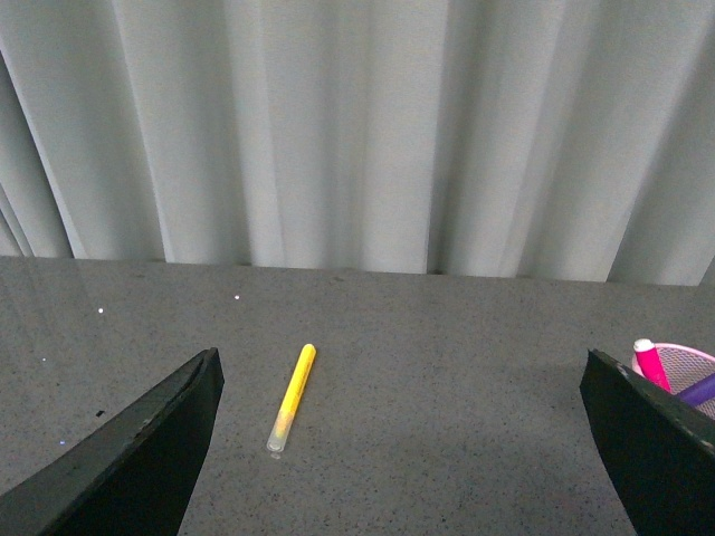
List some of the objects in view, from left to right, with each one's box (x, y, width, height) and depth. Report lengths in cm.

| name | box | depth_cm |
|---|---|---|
| gray curtain | [0, 0, 715, 285] | 57.4 |
| yellow marker | [267, 344, 49, 108] | 40.1 |
| pink mesh basket | [631, 343, 84, 76] | 39.5 |
| pink marker | [633, 338, 38, 55] | 39.0 |
| purple marker | [677, 373, 38, 33] | 36.4 |

